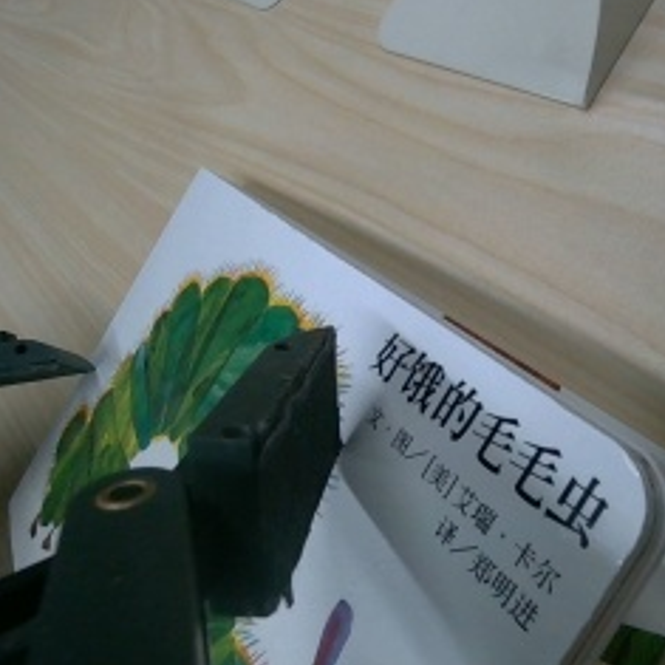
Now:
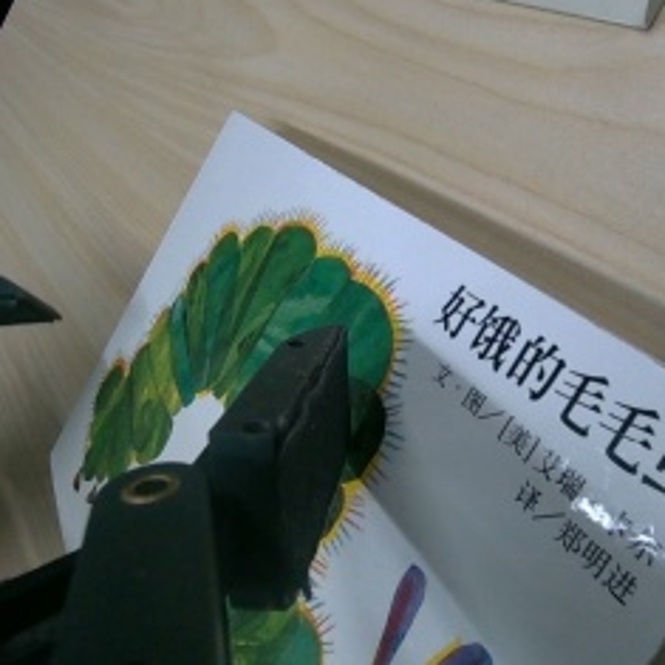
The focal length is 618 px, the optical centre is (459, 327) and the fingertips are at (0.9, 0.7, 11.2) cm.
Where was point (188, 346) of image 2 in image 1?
[147, 392]
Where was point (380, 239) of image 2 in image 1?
[325, 289]
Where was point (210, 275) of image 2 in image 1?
[172, 323]
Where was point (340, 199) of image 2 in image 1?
[293, 251]
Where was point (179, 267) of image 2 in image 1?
[145, 314]
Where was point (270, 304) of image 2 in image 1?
[225, 350]
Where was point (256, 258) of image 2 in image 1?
[215, 307]
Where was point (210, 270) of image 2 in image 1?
[173, 318]
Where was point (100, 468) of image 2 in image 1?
[57, 514]
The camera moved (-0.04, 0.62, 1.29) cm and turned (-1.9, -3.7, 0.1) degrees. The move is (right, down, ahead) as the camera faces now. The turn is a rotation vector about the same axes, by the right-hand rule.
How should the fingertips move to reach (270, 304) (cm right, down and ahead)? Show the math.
Match in image 1: (225, 350)
Lens distortion: small
Corrected for the turn = (225, 350) rotated by (1.9, 3.7, -0.1) degrees = (270, 330)
Disparity in y = 330 - 304 = 26 px
Pixels from centre = 330 - 327 = 3 px
Depth = (focal length * move down - pixels from centre * move ahead) / disparity = (618 * 0.62 - 3 * 1.29) / 26 = (383.16 - 3.87) / 26 = 379.29 / 26 = 14.6 cm
Right of the camera = (x - centre x) * depth / focal length = (270 - 459) * 14.6 / 618 = -4.5 cm
Down from the camera = (y - centre y) * depth / focal length = (304 - 327) * 14.6 / 618 = -0.5 cm
From the fingertips = (right, down, depth) - fingertips = (-4.5, -0.5, 14.6) - (0.9, 0.7, 11.2) = (-5.4, -1.2, 3.4) cm
If I closed now, would that point be between the fingertips? no
